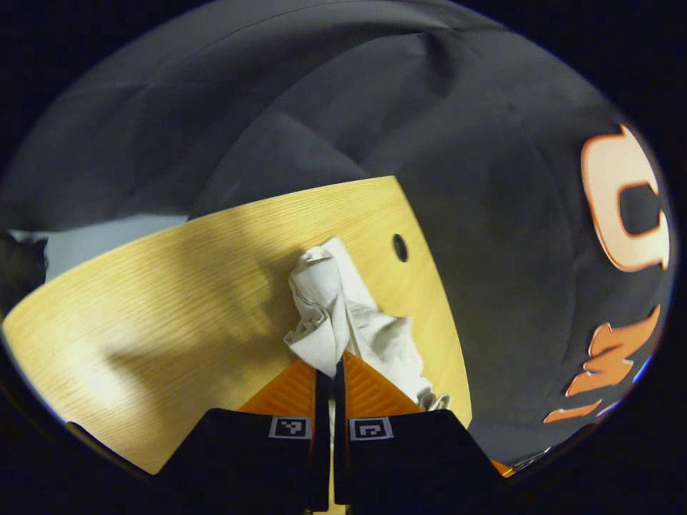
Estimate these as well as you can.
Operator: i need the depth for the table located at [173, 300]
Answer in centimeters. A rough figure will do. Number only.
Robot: 13
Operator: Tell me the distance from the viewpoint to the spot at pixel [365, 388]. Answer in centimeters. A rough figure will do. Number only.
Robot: 9
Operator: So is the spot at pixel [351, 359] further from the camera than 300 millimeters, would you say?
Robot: no
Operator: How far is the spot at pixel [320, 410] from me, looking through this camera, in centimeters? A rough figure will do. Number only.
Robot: 7
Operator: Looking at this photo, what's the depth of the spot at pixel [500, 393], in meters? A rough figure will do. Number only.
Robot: 0.31
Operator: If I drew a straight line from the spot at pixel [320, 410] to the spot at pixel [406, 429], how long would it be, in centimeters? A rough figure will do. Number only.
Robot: 4
